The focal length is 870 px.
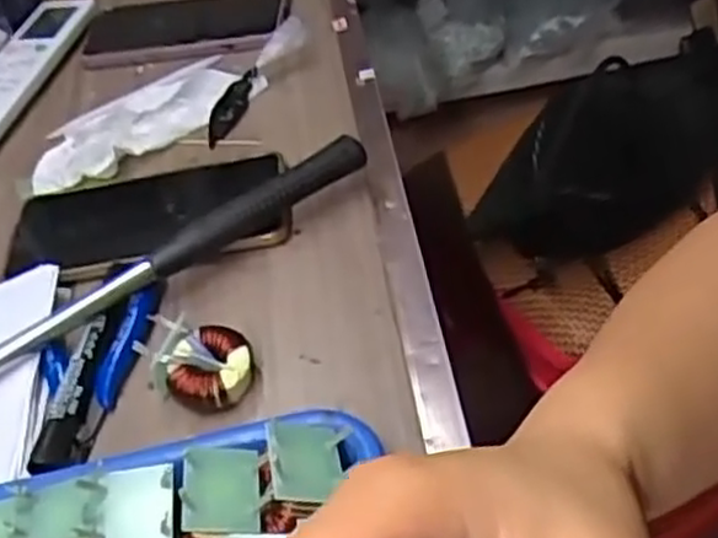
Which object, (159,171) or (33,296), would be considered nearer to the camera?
(33,296)

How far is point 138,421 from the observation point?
42.8cm

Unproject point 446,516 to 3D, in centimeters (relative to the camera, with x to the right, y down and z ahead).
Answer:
(1.7, 4.8, 16.9)

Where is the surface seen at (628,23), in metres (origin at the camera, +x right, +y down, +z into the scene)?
(0.498, -0.453, 1.569)

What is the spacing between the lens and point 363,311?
1.463ft

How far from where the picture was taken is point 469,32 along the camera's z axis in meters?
1.53

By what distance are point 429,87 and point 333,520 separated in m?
1.44

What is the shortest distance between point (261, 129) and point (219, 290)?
0.14 meters

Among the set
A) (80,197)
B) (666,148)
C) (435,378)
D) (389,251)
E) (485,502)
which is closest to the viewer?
(485,502)

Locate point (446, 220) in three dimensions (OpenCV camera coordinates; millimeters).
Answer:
(78, -43, 761)

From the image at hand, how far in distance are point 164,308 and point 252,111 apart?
0.18 m

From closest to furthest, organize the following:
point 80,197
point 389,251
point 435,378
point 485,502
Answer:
point 485,502
point 435,378
point 389,251
point 80,197

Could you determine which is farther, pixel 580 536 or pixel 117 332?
pixel 117 332

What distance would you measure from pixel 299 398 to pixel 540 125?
383 millimetres

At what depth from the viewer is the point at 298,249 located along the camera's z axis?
0.48m

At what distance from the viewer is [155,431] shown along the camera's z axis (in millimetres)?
426

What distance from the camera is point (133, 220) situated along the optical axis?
22.27 inches

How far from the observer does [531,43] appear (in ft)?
5.09

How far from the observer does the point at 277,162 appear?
546 mm

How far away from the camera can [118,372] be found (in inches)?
17.20

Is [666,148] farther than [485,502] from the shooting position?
Yes

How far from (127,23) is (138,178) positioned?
0.21 meters

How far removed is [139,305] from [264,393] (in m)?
0.09
